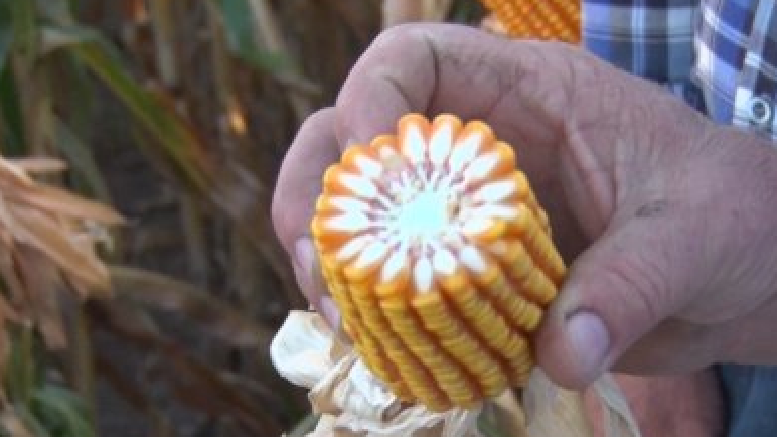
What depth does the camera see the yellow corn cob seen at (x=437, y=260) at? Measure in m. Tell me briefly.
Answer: The depth of the yellow corn cob seen at (x=437, y=260) is 0.646 meters.
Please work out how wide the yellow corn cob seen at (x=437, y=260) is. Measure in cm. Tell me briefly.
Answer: The true width of the yellow corn cob seen at (x=437, y=260) is 5.2 centimeters.
